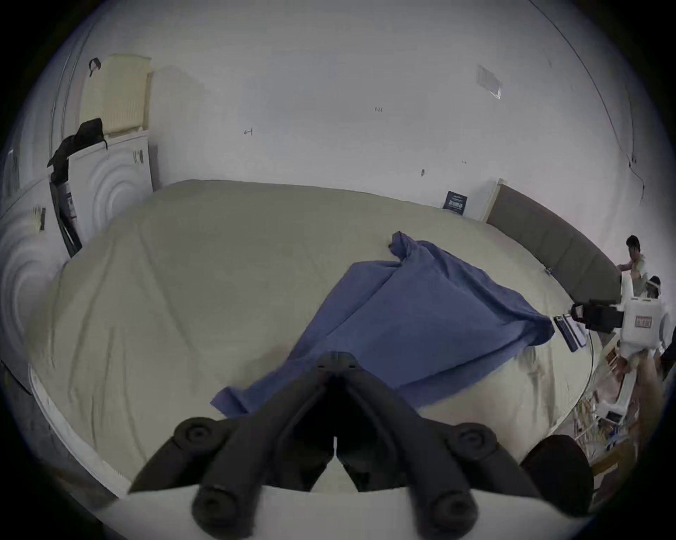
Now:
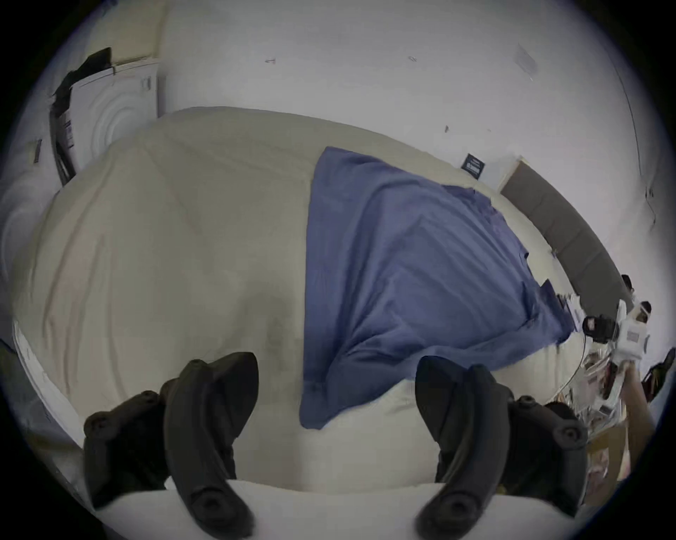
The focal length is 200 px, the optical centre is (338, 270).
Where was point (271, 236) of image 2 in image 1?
[240, 340]
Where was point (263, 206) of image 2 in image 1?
[234, 309]
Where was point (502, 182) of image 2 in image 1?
[487, 210]
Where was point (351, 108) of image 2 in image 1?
[328, 169]
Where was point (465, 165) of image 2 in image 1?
[448, 203]
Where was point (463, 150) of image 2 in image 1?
[444, 190]
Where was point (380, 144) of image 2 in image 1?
[356, 206]
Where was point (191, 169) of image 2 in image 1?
[177, 268]
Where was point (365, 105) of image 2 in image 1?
[341, 164]
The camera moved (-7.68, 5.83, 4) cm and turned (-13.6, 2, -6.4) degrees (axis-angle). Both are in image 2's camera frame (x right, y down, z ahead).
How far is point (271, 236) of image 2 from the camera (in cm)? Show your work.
In image 1: (240, 340)
Lens distortion: too large to triangulate
Estimated depth ≈ 21.2 cm
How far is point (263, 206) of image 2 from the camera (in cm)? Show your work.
In image 1: (234, 309)
Lens distortion: too large to triangulate
Estimated depth ≈ 23.8 cm
